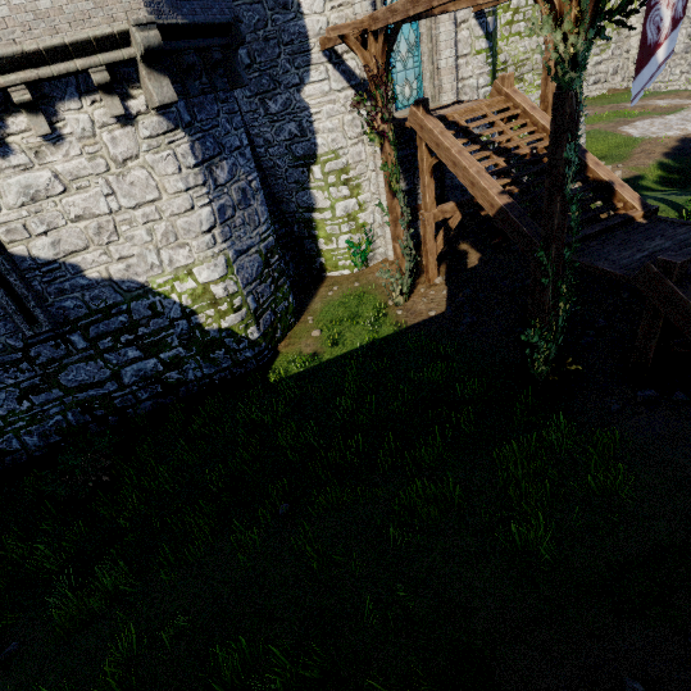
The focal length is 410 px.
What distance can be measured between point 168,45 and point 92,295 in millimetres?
5811

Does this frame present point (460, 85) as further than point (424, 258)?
Yes

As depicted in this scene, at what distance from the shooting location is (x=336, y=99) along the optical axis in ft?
47.1

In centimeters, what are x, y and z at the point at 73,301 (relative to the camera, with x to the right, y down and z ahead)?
(-677, -108, 1001)

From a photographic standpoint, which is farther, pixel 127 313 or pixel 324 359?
pixel 324 359

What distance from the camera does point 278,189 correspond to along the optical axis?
16.4 meters

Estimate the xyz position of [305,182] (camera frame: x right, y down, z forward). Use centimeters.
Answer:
(-154, -616, 1587)

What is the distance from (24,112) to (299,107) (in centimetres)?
865

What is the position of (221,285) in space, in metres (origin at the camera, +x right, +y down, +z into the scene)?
(-3.47, -1.66, 11.35)

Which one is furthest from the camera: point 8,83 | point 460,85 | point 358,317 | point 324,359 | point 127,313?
point 460,85

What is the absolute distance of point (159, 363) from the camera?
11.6 metres

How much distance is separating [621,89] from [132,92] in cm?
3639

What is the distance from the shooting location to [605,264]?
9044mm

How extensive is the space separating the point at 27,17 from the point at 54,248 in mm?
4235

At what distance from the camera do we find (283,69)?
1396 cm

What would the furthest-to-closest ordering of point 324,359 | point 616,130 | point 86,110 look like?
point 616,130 > point 324,359 > point 86,110

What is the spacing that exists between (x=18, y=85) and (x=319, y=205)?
9.90 metres

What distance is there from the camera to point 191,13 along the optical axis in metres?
9.15

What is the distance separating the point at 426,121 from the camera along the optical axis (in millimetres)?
12240

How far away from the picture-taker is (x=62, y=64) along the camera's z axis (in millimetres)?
7895

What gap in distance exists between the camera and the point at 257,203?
12.4 m

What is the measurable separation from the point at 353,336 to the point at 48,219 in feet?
27.9

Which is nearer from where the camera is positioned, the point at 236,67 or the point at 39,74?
the point at 39,74
